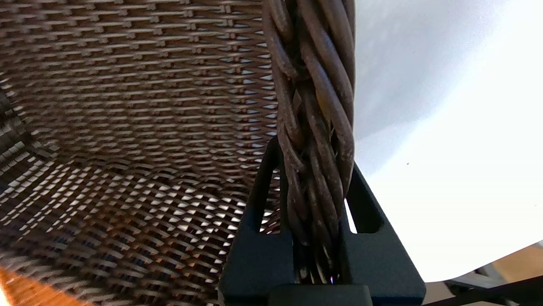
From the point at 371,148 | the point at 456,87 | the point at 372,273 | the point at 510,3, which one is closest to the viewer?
the point at 372,273

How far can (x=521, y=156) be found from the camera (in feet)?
0.70

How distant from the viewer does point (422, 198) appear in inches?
9.97

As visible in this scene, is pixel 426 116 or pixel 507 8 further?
pixel 426 116

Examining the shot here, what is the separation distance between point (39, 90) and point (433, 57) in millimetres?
278

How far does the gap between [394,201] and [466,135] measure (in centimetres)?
8.1

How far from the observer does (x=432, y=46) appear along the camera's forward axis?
0.19 m

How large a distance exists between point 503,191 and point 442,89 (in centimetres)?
10.4

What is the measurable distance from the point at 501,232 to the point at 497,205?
3.0 centimetres

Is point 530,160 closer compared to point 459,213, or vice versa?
point 530,160

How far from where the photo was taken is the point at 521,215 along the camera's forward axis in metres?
0.24

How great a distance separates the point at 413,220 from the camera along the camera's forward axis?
26.7cm

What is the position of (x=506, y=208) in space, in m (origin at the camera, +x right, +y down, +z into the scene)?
(0.196, 0.046, 0.236)

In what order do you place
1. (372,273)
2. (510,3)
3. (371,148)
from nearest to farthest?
(372,273) → (510,3) → (371,148)

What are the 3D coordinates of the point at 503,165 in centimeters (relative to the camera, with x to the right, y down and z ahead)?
(18.0, 0.9, 22.0)

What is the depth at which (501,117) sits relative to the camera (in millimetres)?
204

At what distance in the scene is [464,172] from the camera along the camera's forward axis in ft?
0.76

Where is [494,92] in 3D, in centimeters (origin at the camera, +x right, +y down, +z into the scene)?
(15.5, -4.2, 19.8)

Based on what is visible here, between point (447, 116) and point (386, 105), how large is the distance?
4.5cm

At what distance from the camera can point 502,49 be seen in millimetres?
184

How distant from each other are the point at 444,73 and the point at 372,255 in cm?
17.5

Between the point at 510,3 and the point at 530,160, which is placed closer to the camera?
the point at 510,3

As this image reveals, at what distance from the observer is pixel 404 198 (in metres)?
0.26
